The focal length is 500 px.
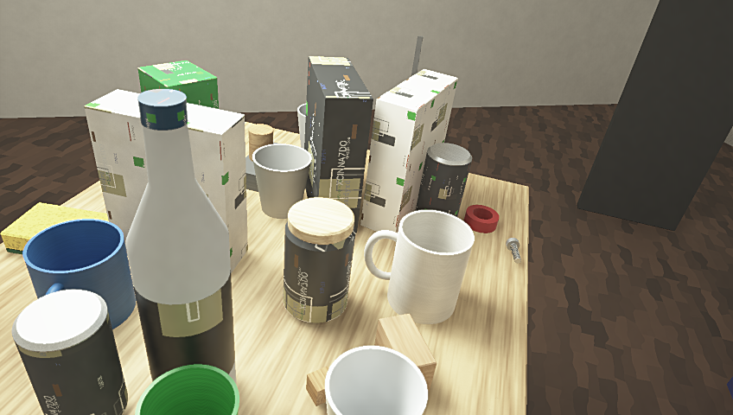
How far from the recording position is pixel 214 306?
40.1 cm

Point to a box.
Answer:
(404, 145)

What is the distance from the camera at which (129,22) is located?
8.302 feet

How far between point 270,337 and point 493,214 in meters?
0.41

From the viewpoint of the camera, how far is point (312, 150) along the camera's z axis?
2.391 feet

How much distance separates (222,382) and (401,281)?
256mm

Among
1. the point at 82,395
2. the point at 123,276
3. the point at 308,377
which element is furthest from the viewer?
the point at 123,276

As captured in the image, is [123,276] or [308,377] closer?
[308,377]

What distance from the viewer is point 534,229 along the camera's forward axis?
226.2 cm

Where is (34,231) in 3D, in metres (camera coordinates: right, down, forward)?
(-0.410, 0.029, 0.614)

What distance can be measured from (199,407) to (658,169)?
7.818ft

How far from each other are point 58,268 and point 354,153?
1.220 feet

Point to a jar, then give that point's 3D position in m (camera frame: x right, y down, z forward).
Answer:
[318,258], at (-0.050, 0.054, 0.520)

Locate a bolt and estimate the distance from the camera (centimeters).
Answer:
(513, 247), 72.7 centimeters

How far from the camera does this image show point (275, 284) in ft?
2.06

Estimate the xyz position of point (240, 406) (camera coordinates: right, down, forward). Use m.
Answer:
(-0.121, 0.192, 0.479)

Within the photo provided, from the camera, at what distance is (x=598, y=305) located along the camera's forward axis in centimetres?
187.2

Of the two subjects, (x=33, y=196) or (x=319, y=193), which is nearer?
(x=319, y=193)

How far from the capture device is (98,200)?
73.5cm

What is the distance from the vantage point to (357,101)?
0.62 metres
